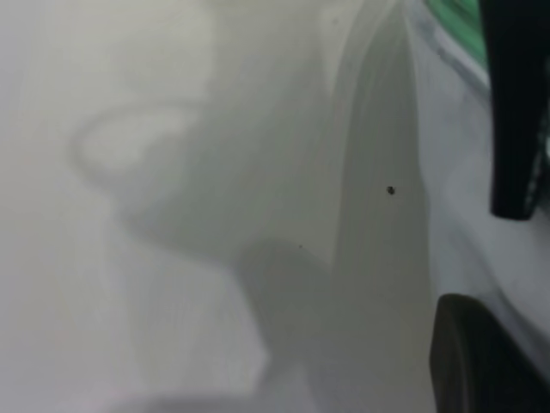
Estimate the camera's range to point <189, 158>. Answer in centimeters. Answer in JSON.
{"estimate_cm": 23.8}

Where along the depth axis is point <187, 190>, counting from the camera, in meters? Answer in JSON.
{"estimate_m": 0.232}

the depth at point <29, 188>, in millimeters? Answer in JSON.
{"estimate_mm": 221}

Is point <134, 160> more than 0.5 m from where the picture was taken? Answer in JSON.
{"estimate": false}

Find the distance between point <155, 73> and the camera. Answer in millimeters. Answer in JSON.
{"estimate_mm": 250}

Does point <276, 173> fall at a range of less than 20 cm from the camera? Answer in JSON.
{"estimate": false}

